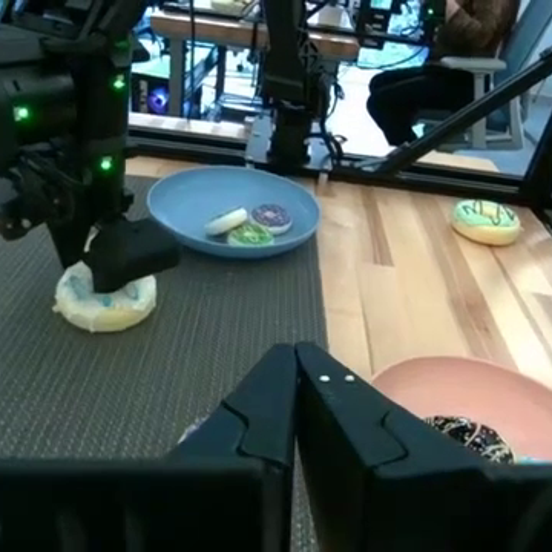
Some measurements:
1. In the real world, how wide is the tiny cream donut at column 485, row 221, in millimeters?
Close to 83 millimeters.
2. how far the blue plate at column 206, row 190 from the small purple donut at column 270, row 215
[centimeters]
roughly 10.2 centimeters
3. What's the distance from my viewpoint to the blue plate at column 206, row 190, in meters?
Roughly 0.644 meters from the viewpoint.
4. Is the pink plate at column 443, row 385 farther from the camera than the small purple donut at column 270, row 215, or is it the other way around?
The small purple donut is deeper.
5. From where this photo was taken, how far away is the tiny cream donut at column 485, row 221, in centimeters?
Its depth is about 63.3 centimeters.
